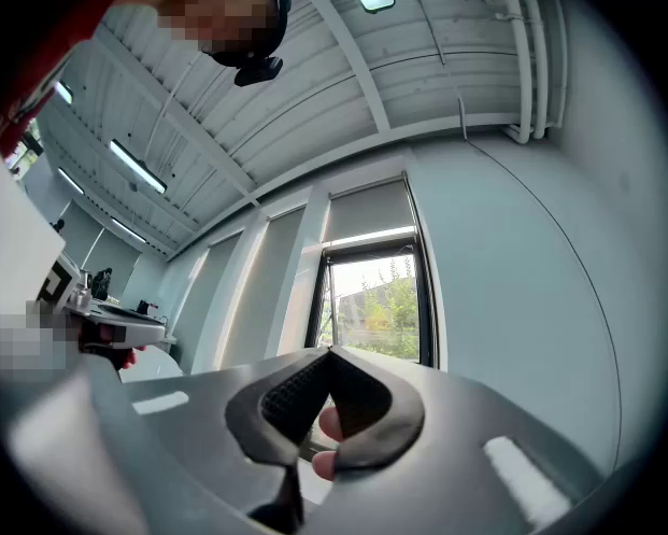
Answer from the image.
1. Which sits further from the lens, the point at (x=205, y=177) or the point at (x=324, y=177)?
the point at (x=205, y=177)
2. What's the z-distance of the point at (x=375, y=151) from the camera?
1.34 meters
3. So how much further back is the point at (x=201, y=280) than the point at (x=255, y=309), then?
0.94 meters
